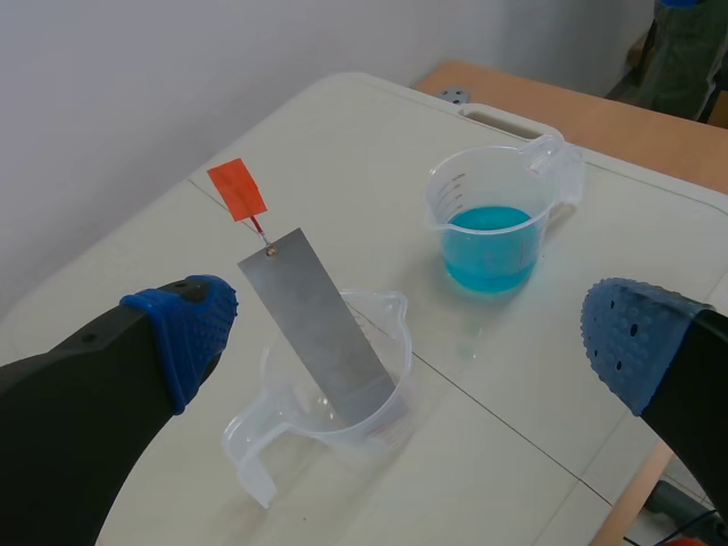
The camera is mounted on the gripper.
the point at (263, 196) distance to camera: 498 millimeters
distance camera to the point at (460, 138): 485 millimeters
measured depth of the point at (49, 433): 65 millimeters
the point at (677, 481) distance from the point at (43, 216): 1334 millimeters
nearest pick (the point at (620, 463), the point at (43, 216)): the point at (620, 463)
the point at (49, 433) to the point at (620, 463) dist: 300 millimeters
